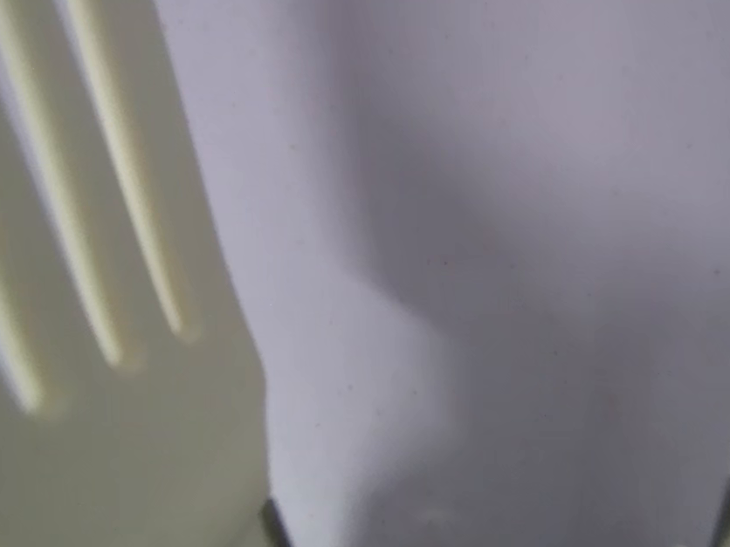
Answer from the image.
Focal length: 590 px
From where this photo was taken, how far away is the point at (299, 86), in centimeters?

Close to 10.6 cm.

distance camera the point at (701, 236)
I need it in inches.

The depth is 3.5 in.

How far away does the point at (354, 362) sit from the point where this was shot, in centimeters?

Maybe 10.7 cm.

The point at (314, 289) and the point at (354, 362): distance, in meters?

I'd say 0.014 m.

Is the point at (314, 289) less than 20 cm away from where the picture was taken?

Yep.

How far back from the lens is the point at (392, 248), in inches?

4.1 in from the camera.

